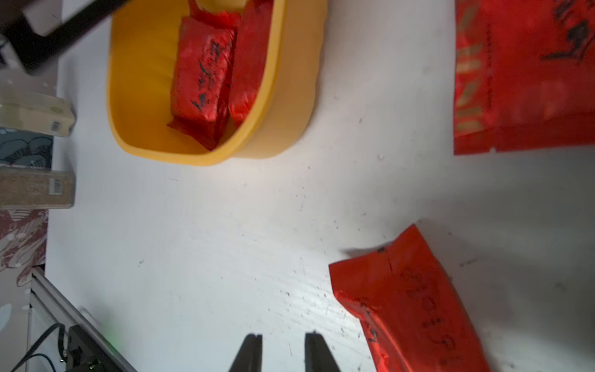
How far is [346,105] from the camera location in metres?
0.171

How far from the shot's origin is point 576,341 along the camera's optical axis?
0.382 feet

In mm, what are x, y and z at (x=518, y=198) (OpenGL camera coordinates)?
(102, -6, -128)

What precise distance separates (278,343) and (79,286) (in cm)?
35.3

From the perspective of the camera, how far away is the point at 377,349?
5.69 inches

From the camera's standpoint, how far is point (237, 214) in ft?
0.695

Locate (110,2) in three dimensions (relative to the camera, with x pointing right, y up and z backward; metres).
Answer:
(-0.107, 0.097, -0.146)

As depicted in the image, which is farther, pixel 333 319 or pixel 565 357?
pixel 333 319

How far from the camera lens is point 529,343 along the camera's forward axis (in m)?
0.123

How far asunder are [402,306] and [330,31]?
16.0cm

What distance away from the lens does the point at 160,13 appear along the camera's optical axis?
0.208 metres

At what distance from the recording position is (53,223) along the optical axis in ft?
1.363

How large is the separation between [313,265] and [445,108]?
0.114 m

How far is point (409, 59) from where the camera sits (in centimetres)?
15.4

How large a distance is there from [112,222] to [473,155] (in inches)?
14.67

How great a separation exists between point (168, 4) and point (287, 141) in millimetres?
153

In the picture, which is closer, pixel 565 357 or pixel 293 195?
pixel 565 357

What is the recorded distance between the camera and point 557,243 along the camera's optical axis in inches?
4.77

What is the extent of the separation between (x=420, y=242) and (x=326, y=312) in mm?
75

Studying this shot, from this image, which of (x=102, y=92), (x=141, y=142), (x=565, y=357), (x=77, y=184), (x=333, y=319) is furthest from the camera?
(x=77, y=184)

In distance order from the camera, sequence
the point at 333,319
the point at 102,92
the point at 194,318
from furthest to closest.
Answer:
the point at 102,92 → the point at 194,318 → the point at 333,319

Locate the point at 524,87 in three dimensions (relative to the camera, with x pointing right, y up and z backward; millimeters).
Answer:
(98, 40, -123)

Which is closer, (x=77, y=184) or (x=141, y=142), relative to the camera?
(x=141, y=142)
